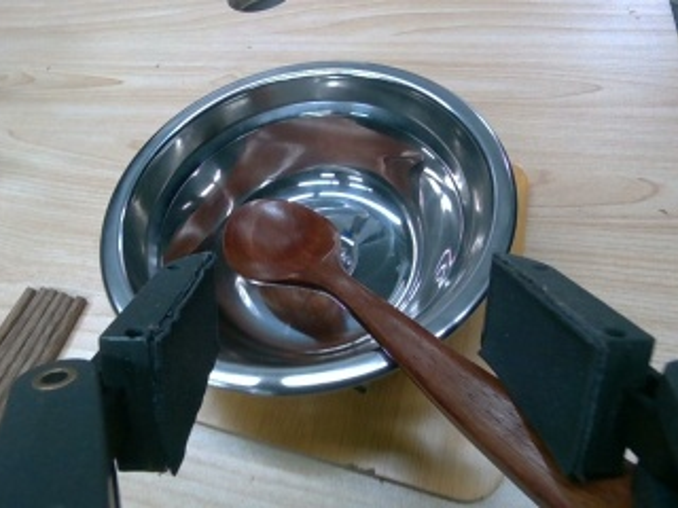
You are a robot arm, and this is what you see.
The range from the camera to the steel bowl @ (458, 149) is 16.3 centimetres.
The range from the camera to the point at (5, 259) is 21.6 centimetres.
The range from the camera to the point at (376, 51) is 27.1 centimetres.
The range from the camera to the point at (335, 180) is 19.8 centimetres.
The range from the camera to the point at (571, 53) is 25.0 centimetres.
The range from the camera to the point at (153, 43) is 30.7 centimetres.
